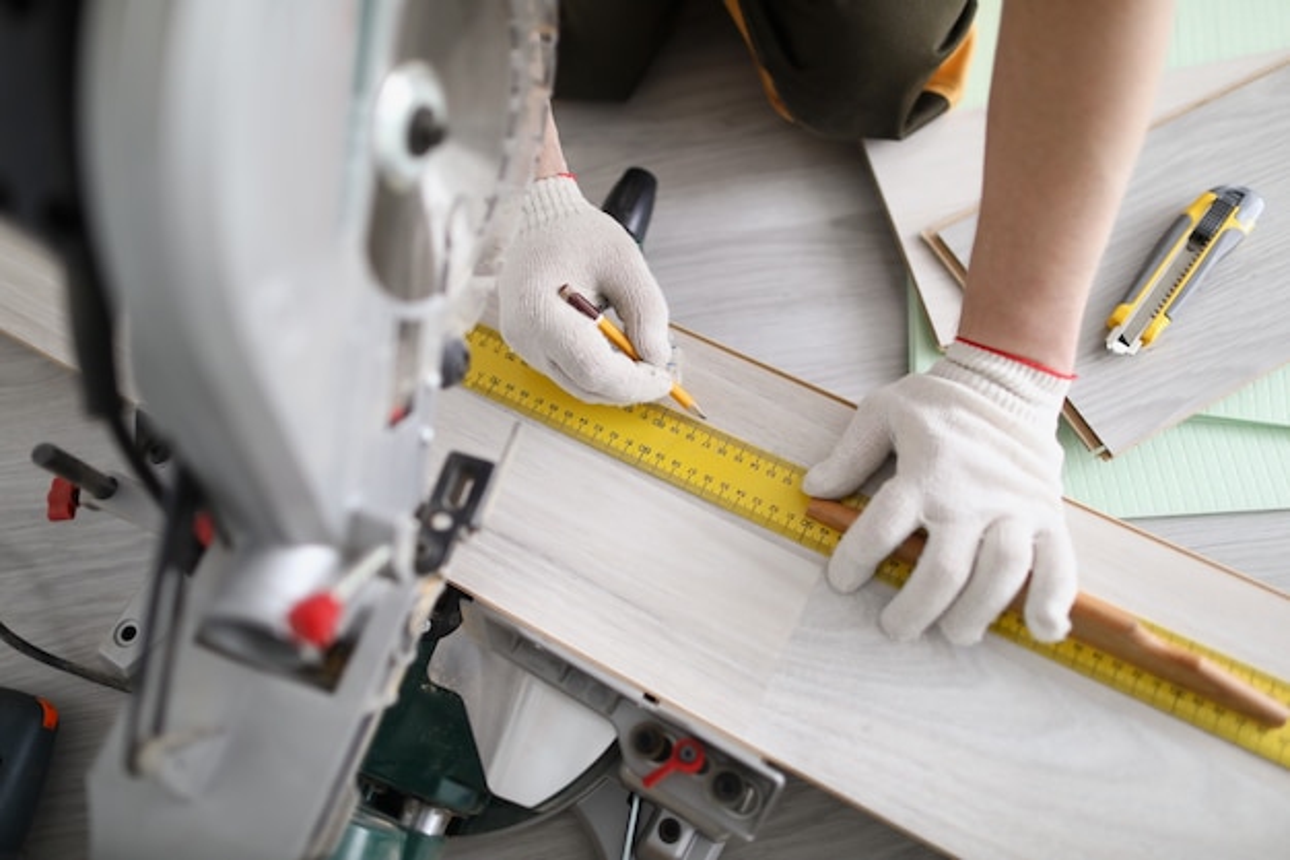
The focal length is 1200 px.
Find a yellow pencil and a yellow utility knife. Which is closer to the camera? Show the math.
Yellow pencil: at (623, 341), depth ≈ 79.1 cm
Yellow utility knife: at (1181, 265), depth ≈ 87.5 cm
Depths: 79.1 < 87.5
Closer to the camera: yellow pencil
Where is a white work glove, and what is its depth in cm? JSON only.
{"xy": [959, 495], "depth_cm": 72.0}
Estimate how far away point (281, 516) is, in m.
0.463
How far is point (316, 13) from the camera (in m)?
0.429
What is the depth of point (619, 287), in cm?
80.8
